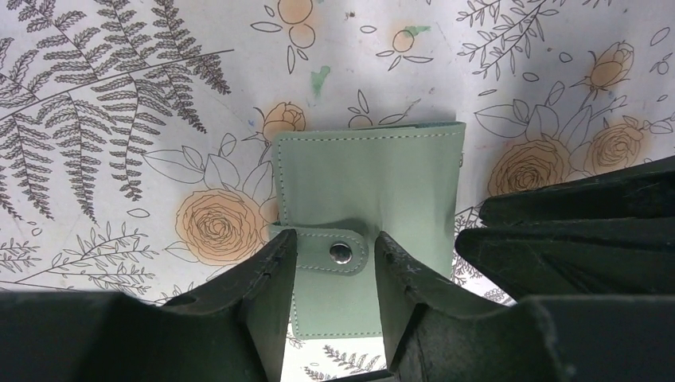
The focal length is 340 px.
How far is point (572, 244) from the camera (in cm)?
10.6
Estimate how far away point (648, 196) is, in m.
0.12
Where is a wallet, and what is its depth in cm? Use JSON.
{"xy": [366, 181], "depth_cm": 14.3}
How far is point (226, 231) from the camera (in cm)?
15.9
